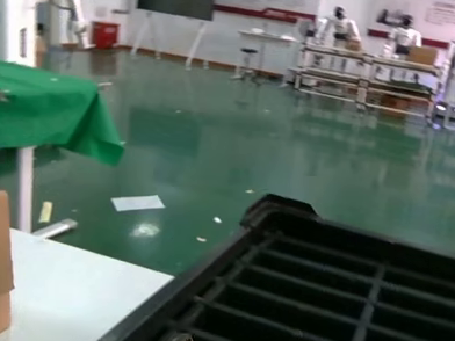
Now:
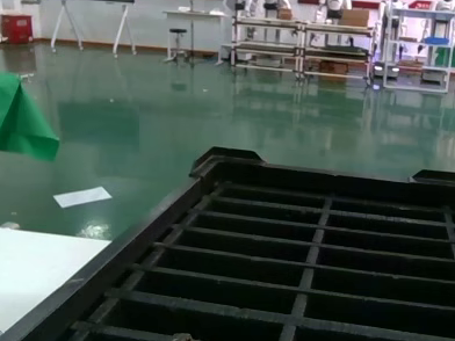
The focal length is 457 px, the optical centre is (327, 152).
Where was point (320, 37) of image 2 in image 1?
[386, 71]
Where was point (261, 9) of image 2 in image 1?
[331, 38]
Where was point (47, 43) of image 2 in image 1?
[128, 50]
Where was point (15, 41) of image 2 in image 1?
[102, 46]
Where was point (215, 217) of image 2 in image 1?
[261, 274]
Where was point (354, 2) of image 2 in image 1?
[424, 40]
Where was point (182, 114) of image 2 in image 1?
[242, 132]
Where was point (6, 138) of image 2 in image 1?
[77, 140]
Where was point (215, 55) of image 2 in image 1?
[280, 77]
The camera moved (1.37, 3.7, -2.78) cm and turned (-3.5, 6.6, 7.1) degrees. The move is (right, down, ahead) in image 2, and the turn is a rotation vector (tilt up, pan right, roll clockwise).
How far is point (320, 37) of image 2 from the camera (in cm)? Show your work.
In image 1: (386, 71)
Lens distortion: small
Corrected for the turn = (386, 71) rotated by (3.5, -6.6, -7.1) degrees = (321, 39)
Parallax in y = 39 - 37 = 2 px, too small to triangulate
Depth ~ 616.4 cm
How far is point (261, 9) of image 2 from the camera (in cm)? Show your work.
In image 1: (331, 38)
Lens distortion: small
Corrected for the turn = (331, 38) rotated by (3.5, -6.6, -7.1) degrees = (262, 11)
Parallax in y = 11 - 9 = 2 px, too small to triangulate
Depth ~ 630.5 cm
